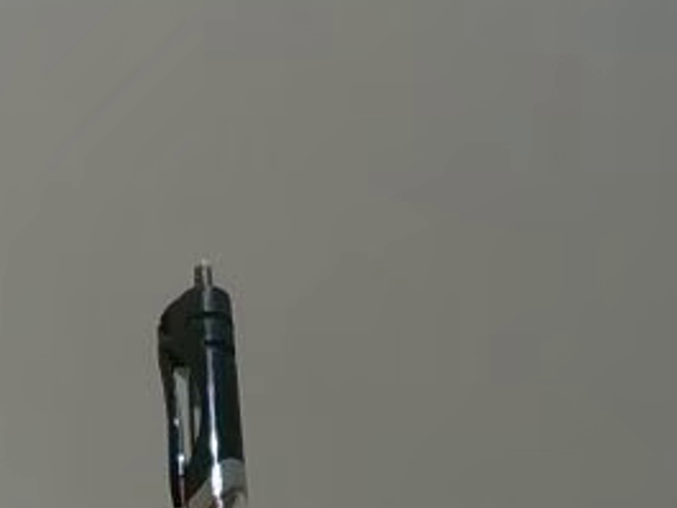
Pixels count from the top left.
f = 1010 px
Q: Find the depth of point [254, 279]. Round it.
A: 28 cm.
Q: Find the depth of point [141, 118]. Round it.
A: 29 cm.
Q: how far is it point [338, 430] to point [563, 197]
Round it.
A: 8 cm.
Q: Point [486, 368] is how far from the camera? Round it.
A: 26 cm.
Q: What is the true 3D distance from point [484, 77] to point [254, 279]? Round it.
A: 8 cm.
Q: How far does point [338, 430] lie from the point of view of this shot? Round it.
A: 27 cm.
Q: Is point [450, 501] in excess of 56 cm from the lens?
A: Nope.
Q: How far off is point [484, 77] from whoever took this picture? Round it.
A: 26 cm.
